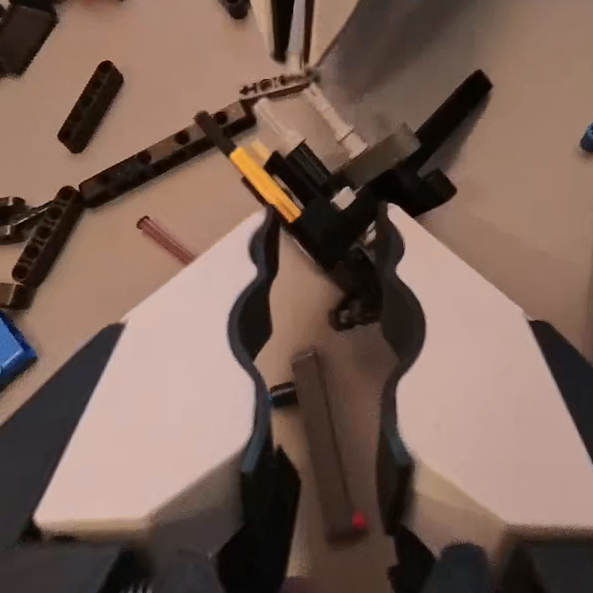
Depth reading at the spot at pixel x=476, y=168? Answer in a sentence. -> The depth is 184 mm.
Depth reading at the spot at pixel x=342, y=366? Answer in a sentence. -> The depth is 175 mm.
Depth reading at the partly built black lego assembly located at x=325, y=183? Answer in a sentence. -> The depth is 146 mm.
